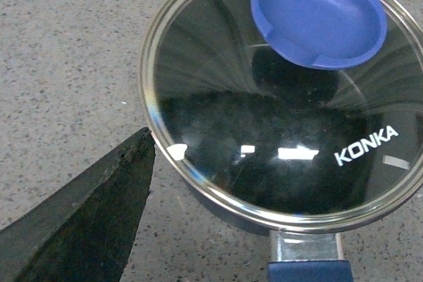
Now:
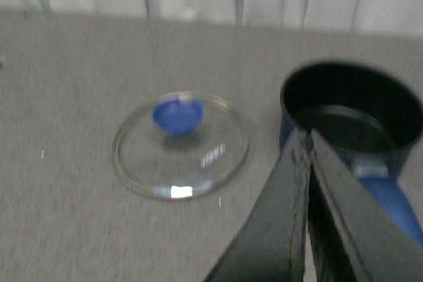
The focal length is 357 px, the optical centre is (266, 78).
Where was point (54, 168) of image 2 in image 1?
out of view
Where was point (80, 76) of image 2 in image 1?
out of view
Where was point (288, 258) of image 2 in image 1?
on the gripper
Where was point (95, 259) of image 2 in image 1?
out of view
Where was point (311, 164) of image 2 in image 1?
on the gripper
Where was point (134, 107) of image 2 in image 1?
out of view
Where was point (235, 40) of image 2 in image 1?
out of view
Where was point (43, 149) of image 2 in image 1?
out of view
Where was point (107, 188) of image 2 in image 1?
out of view
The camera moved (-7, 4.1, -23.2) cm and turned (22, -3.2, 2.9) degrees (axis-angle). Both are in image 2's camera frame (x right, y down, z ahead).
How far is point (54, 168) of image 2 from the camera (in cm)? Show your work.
Match in image 1: out of view, so can't triangulate
Depth: about 41.3 cm
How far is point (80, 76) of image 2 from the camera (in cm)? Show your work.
Match in image 1: out of view, so can't triangulate
Depth: about 55.8 cm
